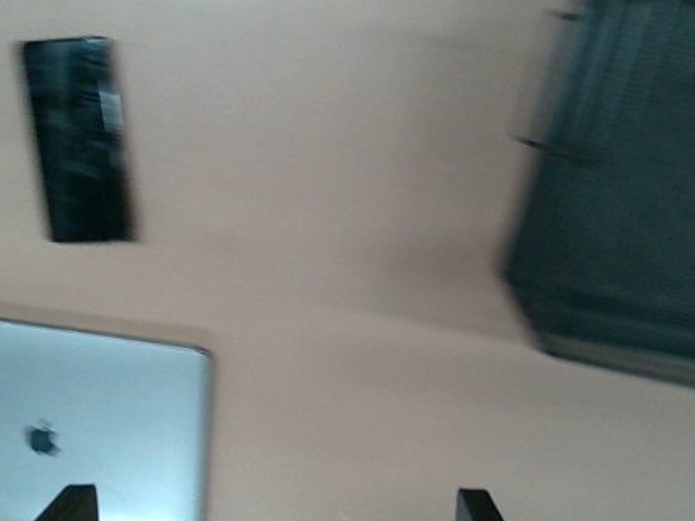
Input: Tell me how long the small black phone is, end to end. Roughly is fine.
Output: ~0.16 m
Input: For this image, determine the depth of the small black phone. Roughly is fine.
Output: ~0.47 m
